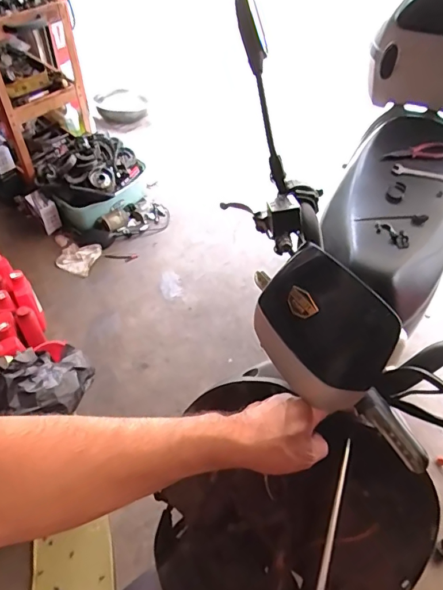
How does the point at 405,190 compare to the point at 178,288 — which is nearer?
the point at 405,190

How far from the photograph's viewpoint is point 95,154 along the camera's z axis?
1.861 metres

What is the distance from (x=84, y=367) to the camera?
4.031 ft

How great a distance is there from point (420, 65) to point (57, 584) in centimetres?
163.1

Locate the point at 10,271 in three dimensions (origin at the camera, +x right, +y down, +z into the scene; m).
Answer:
(-0.743, -0.082, 1.554)

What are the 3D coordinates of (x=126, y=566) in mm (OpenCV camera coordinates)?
(-260, 744, 1215)

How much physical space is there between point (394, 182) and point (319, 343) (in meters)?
0.736

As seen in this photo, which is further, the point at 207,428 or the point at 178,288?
the point at 178,288

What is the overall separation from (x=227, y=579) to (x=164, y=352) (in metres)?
1.016

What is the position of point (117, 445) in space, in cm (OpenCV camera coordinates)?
(-8.1, 11.6, 34.2)

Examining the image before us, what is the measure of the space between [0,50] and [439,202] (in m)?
1.841

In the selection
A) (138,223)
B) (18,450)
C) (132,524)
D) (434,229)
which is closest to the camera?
(18,450)

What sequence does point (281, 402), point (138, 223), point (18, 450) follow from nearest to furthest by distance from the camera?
point (18, 450), point (281, 402), point (138, 223)

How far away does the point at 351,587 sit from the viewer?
59.3cm

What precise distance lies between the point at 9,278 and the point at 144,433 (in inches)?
53.38

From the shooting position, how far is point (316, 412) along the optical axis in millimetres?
447

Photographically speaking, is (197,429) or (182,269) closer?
(197,429)

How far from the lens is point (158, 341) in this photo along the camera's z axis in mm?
1664

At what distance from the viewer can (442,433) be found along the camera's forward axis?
153.2 cm

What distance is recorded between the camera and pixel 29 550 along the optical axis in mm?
1196

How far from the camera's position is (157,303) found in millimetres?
1771

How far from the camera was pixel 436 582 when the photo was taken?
1242 mm

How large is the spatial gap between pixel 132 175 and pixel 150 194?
0.180m
